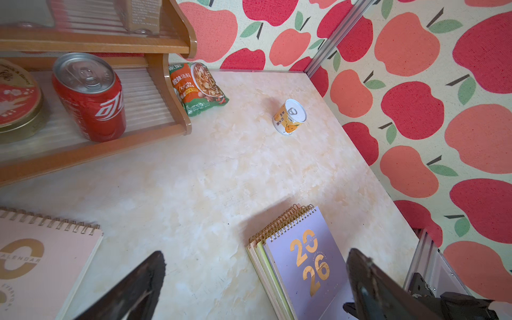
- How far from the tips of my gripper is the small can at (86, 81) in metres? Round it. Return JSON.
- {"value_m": 0.25}
